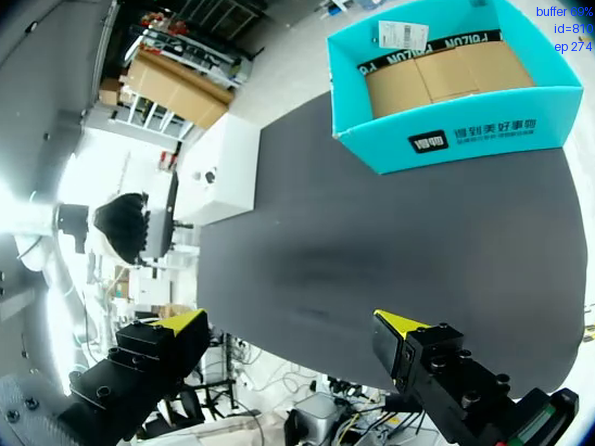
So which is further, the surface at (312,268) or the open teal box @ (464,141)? The surface at (312,268)
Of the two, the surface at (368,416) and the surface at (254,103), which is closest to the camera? The surface at (368,416)
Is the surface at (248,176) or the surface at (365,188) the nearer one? The surface at (365,188)
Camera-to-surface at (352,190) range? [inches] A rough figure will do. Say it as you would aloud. Eighteen inches
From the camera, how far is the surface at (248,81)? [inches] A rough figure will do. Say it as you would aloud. One hundred fourteen inches
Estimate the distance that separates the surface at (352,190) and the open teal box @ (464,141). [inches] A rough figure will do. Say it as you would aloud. Ten inches
